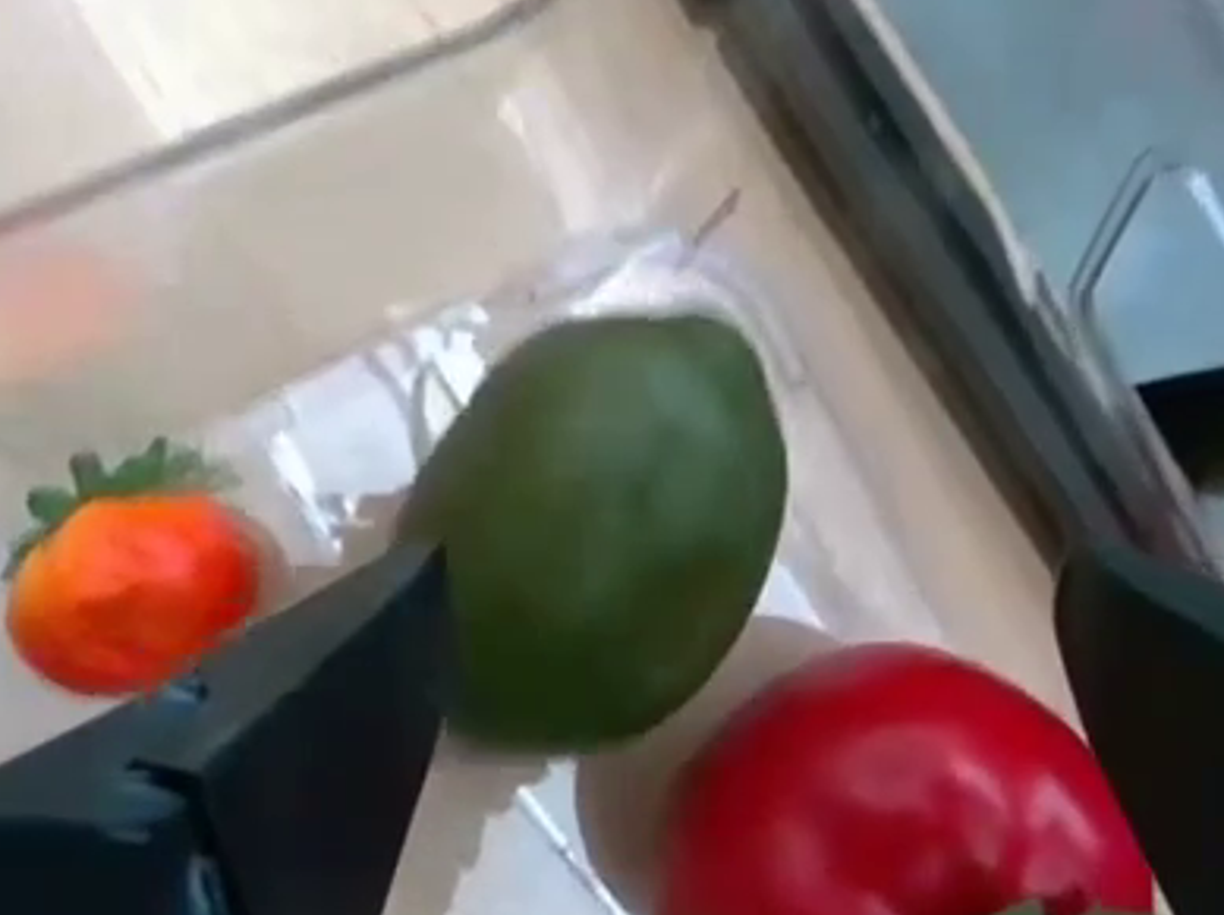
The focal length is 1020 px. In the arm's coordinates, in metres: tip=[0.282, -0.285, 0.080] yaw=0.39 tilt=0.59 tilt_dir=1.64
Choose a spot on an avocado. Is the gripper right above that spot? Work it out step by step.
Avocado: at (596, 526)
Going straight down, the gripper lands at: (690, 610)
Error right in the picture ~ -0.013 m
Error up in the picture ~ 0.011 m
Picture right, in the arm's axes = (cos(yaw), sin(yaw)) = (cos(0.39), sin(0.39)) = (0.925, 0.380)
Picture up, in the arm's axes = (-sin(yaw), cos(yaw)) = (-0.380, 0.925)
Move = error right * picture right + error up * picture up = -0.013 * (0.925, 0.380) + 0.011 * (-0.380, 0.925) = (-0.016, 0.005) m
Target = tip + move = (0.282, -0.285) + (-0.016, 0.005) = (0.266, -0.280) m
Distance to move = sqrt((-0.016)**2 + 0.005**2) = 0.017 m
Lined up (within 0.02 m)? 0.017 < 0.02, so yes
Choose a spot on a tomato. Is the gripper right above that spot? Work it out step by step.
Tomato: at (882, 825)
Going straight down, the gripper lands at: (690, 610)
Error right in the picture ~ 0.019 m
Error up in the picture ~ -0.024 m
Picture right, in the arm's axes = (cos(yaw), sin(yaw)) = (cos(0.39), sin(0.39)) = (0.925, 0.380)
Picture up, in the arm's axes = (-sin(yaw), cos(yaw)) = (-0.380, 0.925)
Move = error right * picture right + error up * picture up = 0.019 * (0.925, 0.380) + (-0.024) * (-0.380, 0.925) = (0.027, -0.015) m
Target = tip + move = (0.282, -0.285) + (0.027, -0.015) = (0.309, -0.300) m
Distance to move = sqrt(0.027**2 + (-0.015)**2) = 0.031 m
Lined up (within 0.02 m)? 0.031 >= 0.02, so no
